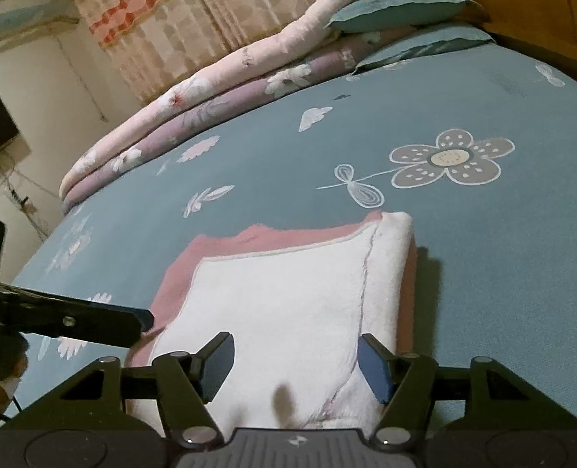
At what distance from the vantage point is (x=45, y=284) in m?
0.725

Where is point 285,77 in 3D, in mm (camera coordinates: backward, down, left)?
(-990, -515, 14)

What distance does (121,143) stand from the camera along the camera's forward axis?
1292 mm

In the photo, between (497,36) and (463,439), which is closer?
(463,439)

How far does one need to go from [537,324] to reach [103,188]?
159.6 centimetres

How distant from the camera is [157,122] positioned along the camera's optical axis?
1199 mm

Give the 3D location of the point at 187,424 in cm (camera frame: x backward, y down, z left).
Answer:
(-5.7, 3.9, 2.1)

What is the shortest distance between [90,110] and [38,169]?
89.0 cm

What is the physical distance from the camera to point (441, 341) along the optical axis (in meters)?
0.193

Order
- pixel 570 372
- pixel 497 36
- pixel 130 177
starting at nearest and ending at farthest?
1. pixel 570 372
2. pixel 497 36
3. pixel 130 177

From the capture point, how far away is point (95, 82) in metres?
2.529

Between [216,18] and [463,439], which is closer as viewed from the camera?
[463,439]

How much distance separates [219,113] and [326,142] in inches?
27.11

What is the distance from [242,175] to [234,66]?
0.644 meters

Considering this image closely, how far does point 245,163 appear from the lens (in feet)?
2.068

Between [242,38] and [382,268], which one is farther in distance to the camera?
[242,38]

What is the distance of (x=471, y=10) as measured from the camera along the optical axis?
698 millimetres

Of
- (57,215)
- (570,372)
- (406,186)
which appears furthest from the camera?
(57,215)

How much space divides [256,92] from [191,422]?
110.7 centimetres

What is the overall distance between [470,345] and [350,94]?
2.204 feet

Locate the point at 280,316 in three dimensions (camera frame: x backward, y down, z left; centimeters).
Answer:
(-21.3, 5.4, 0.6)

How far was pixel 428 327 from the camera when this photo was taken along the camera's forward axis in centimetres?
20.7

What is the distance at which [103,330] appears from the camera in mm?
143
